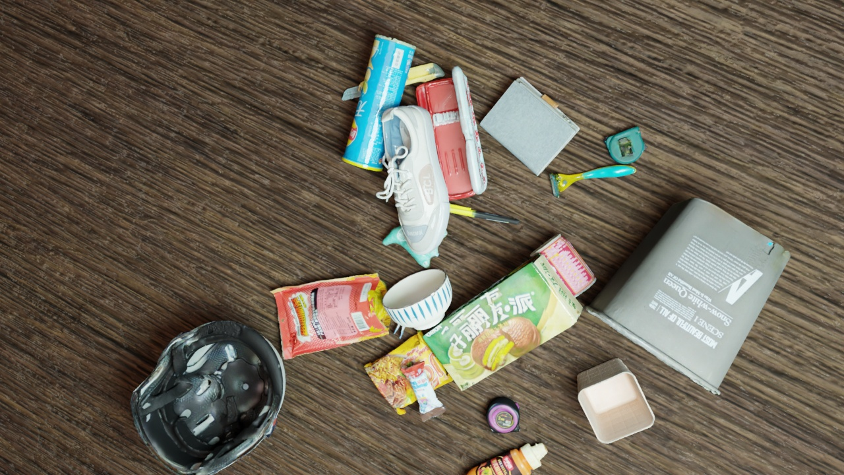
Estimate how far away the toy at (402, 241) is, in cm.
103.5
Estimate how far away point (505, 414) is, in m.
1.001
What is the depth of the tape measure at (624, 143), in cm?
96.3
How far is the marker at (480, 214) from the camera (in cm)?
101.5
